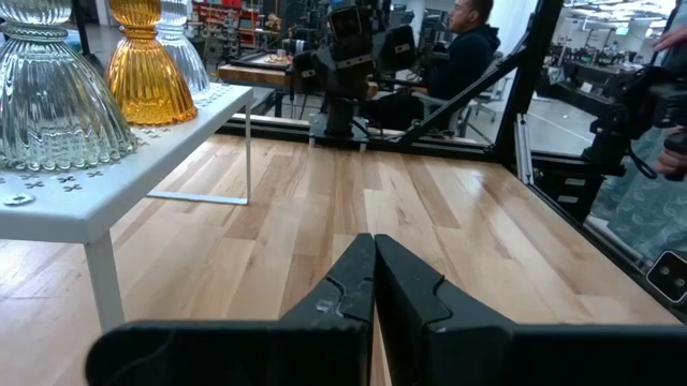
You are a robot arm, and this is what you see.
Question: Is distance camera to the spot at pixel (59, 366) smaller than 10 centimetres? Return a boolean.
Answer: false

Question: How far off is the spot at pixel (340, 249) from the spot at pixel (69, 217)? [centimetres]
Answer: 27.1

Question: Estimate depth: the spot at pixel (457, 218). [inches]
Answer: 19.0

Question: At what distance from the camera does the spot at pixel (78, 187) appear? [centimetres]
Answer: 16.4

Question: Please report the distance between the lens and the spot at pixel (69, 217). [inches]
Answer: 5.7

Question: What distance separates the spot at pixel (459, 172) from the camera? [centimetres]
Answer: 65.2

